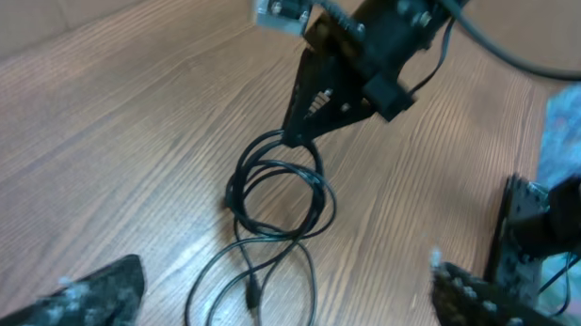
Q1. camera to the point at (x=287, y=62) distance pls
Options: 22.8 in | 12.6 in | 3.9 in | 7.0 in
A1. 22.8 in

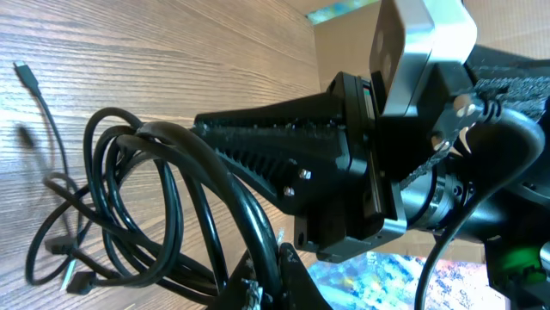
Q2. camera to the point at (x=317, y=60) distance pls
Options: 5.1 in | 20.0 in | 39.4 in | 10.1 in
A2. 39.4 in

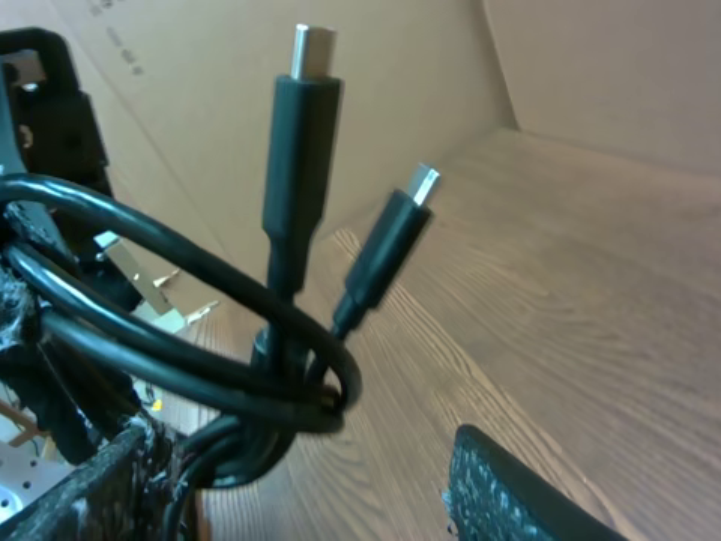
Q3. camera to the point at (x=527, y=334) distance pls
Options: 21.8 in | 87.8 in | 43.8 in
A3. 21.8 in

